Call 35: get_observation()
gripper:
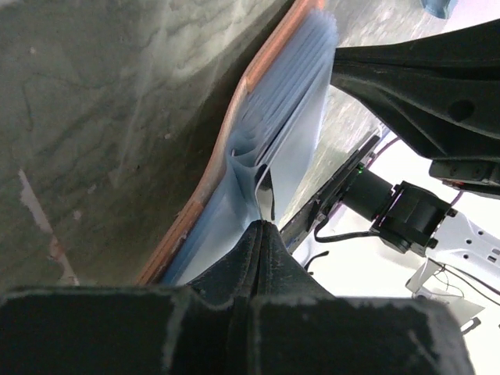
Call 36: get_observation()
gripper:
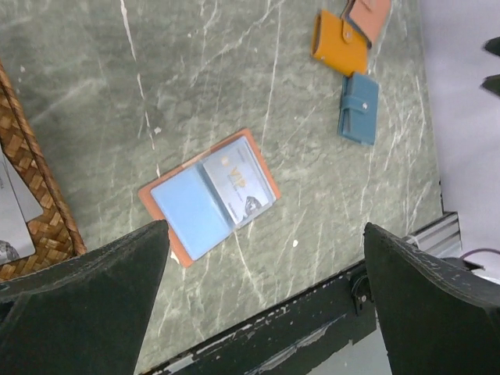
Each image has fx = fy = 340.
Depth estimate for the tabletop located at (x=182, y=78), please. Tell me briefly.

400mm or so.

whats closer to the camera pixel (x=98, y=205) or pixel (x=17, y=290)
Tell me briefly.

Pixel (x=17, y=290) is nearer.

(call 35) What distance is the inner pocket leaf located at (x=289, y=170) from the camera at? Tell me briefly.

The depth is 165mm.

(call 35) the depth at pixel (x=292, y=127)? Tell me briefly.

Roughly 140mm from the viewpoint.

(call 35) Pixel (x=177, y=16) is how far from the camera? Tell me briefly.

The depth is 90mm.

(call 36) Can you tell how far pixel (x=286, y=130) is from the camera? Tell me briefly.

481mm or so.

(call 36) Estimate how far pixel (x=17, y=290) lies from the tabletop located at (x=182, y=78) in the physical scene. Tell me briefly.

Straight line: 355mm.

